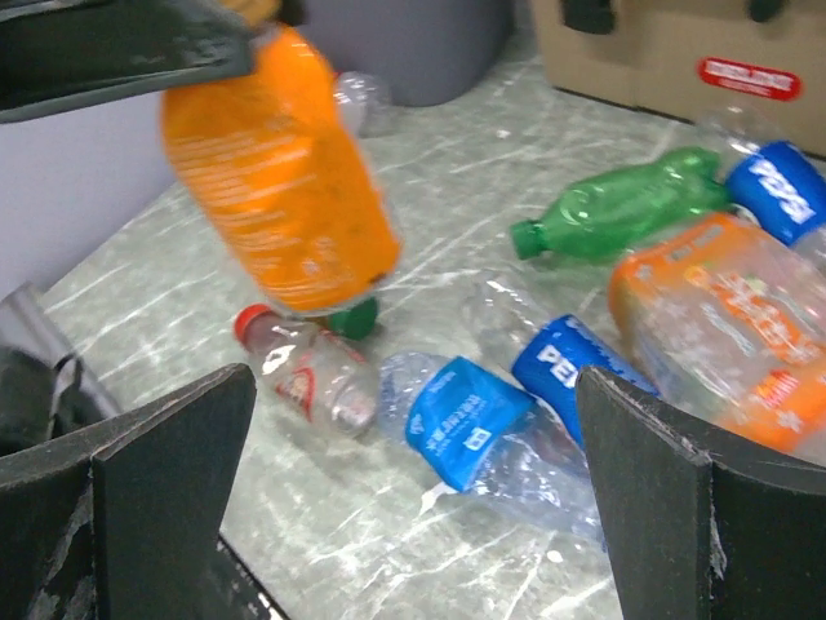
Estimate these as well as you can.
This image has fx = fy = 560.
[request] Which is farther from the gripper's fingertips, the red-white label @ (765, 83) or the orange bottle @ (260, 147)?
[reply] The red-white label
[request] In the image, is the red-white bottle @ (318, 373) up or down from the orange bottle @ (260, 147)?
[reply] Down
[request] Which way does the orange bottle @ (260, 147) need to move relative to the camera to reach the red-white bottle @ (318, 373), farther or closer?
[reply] Farther
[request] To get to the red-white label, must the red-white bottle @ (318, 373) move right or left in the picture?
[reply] Right
